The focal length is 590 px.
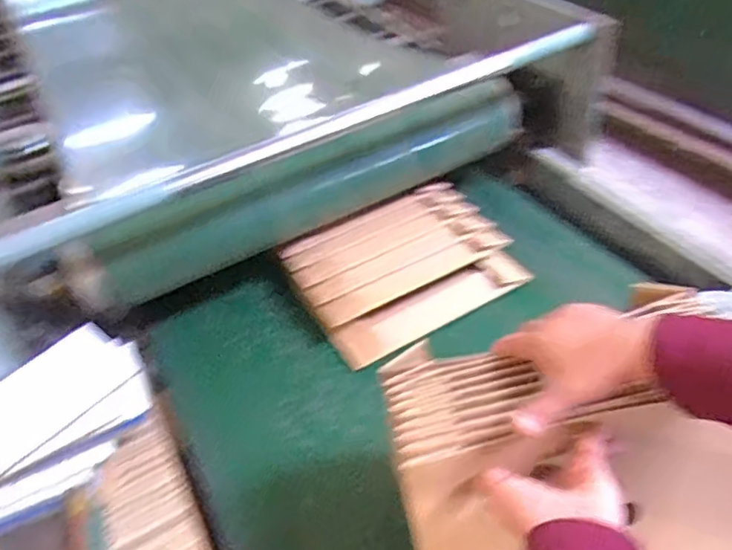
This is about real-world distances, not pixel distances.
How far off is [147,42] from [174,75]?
365mm

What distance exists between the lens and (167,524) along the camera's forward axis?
2.104 ft

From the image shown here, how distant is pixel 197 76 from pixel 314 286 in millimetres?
911

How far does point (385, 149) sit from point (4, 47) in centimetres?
152.7

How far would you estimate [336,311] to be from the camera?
0.893m

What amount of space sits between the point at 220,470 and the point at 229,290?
303 mm

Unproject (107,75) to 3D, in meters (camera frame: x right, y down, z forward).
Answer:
(-0.837, -0.645, 1.904)

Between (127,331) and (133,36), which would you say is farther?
(133,36)

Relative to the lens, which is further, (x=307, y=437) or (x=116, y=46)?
(x=116, y=46)

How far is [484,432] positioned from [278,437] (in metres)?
0.381

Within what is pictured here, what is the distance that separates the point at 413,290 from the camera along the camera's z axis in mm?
914

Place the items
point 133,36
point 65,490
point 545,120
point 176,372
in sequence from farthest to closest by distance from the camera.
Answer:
point 133,36
point 545,120
point 176,372
point 65,490

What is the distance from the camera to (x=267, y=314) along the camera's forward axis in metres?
0.922

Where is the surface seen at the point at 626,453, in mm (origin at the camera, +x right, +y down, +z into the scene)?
(223, 152, 502)

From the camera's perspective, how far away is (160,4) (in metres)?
1.748

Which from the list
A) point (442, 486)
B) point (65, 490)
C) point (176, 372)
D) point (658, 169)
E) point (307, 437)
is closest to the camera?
point (442, 486)

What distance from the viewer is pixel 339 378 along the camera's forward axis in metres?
0.833

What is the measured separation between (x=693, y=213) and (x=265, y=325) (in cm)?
186.1

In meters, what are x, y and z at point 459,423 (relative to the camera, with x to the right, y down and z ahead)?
(0.079, 0.124, 0.495)

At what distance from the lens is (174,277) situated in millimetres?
884

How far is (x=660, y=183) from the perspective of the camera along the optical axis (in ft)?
6.977

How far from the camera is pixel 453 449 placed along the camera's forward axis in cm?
48.3

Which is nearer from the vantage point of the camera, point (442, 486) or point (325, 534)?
point (442, 486)
